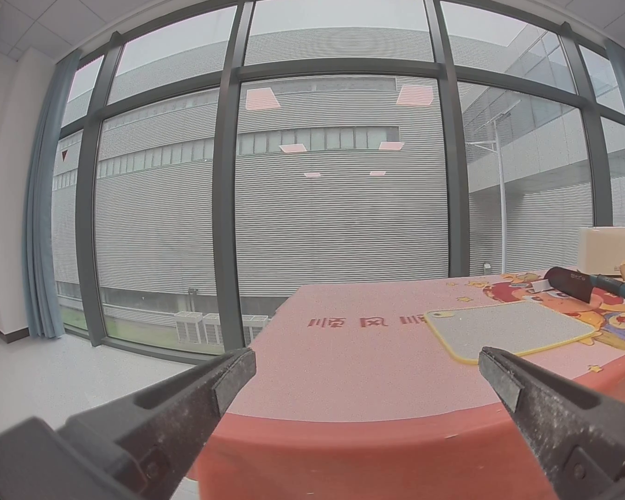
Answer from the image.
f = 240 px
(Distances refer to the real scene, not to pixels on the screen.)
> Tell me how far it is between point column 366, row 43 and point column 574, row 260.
Somewhere around 2.36 m.
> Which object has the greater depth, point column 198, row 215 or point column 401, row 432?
Probably point column 198, row 215.
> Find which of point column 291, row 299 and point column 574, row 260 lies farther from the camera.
That would be point column 574, row 260.
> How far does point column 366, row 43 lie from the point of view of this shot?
I'd say 1.36 m.
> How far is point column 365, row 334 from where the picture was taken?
Somewhere near 0.39 m.
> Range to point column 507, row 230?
1.32 m or so.
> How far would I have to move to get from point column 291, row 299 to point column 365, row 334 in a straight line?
Estimated: 0.27 m.
